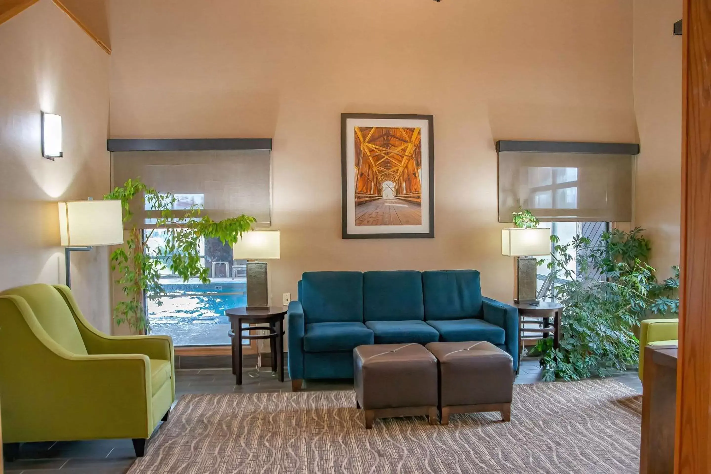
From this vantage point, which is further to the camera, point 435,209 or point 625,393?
point 435,209

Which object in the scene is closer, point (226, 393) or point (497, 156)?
point (226, 393)

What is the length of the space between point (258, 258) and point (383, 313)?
4.22 feet

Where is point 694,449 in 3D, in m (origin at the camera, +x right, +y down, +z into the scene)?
(0.96, 0.60, 1.44)

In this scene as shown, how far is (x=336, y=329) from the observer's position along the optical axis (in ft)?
14.2

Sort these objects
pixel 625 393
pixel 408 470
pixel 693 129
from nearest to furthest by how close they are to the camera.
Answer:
pixel 693 129, pixel 408 470, pixel 625 393

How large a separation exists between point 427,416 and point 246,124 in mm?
3250

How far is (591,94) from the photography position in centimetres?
554

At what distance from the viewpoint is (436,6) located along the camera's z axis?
530 cm

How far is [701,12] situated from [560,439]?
263 centimetres

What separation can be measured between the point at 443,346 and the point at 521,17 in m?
3.72

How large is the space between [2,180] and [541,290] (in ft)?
16.3

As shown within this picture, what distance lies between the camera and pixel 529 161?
540 cm

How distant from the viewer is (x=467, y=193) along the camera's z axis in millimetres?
5348

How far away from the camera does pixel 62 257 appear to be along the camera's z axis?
386cm

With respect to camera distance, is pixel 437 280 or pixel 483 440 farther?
pixel 437 280

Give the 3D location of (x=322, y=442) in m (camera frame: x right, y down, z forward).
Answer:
(-0.21, 1.28, 3.19)

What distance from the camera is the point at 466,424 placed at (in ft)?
11.3

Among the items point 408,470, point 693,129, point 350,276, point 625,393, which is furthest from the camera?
point 350,276

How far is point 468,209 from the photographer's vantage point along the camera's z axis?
17.6 ft

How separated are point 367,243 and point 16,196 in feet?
10.0

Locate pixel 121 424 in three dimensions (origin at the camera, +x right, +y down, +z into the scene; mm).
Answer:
(-1349, 1079, 2941)

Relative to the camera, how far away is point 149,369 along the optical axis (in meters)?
3.02
